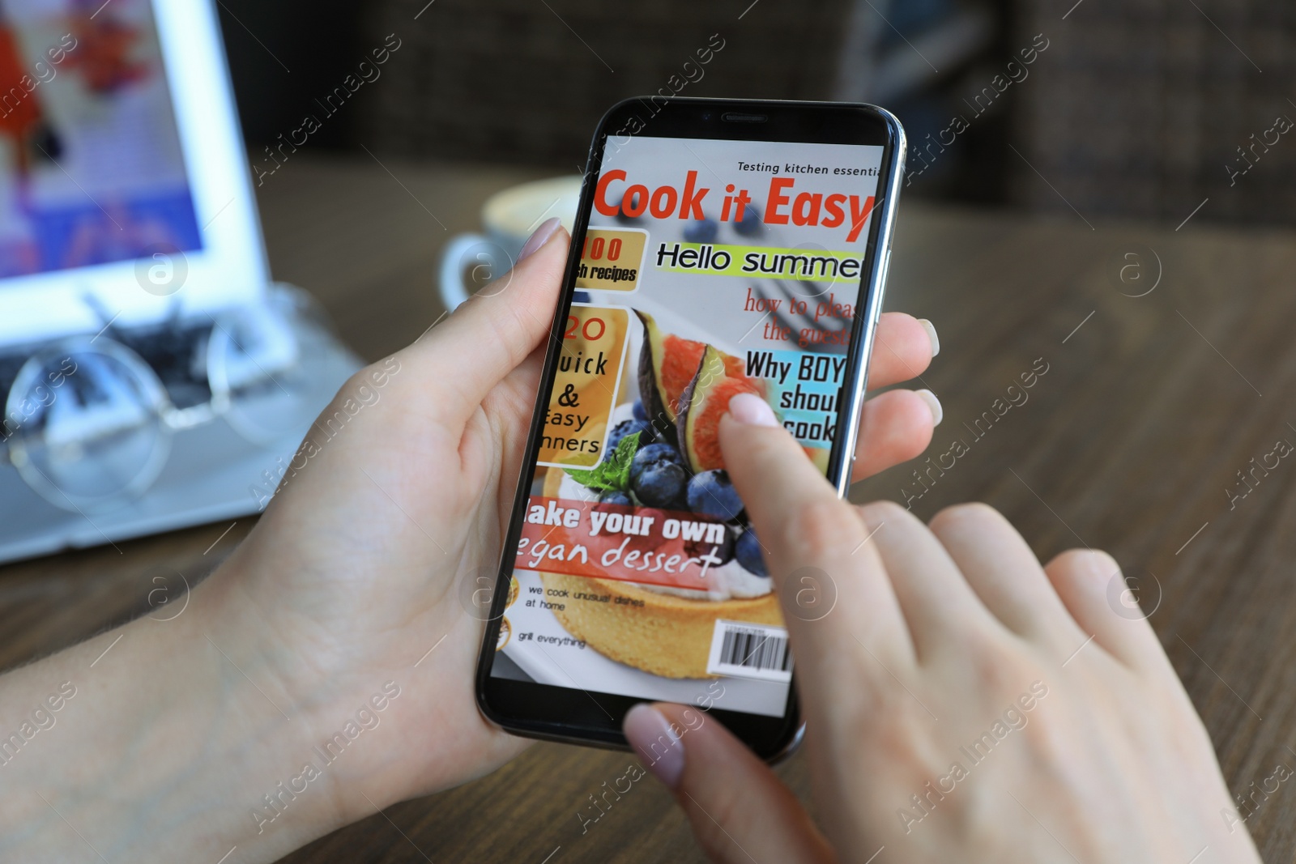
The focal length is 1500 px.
Give me the width of the smartphone at x=652, y=397, please. Answer in millimeters. No need to be exact. Format: JSON
=> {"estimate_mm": 77}
What's the end-to-end length of the smartphone at x=652, y=397 (millimeters)? No need to be exact. Format: JSON
=> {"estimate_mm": 160}
From the camera, how far is the smartphone at x=652, y=397 (millimeters)? No need to be exact. Format: JSON
=> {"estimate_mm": 363}
